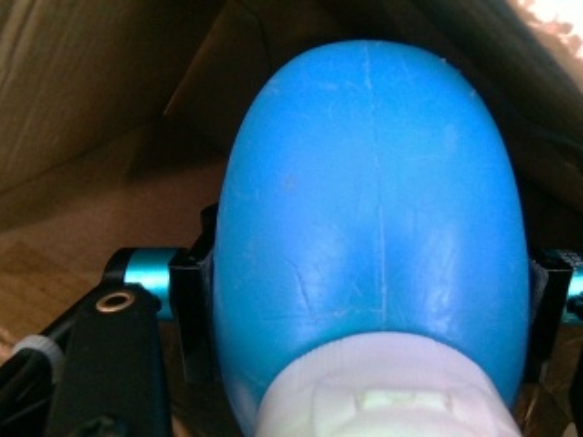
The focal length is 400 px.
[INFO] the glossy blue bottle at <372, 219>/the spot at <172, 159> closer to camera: the glossy blue bottle at <372, 219>
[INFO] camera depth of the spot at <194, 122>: 8.5 inches
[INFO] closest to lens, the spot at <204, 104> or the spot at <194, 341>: the spot at <194, 341>
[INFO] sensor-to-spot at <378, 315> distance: 2.5 inches
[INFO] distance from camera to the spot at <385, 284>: 2.5 inches
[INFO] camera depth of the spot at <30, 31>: 2.7 inches
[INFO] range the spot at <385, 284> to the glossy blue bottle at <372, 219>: 0.4 inches
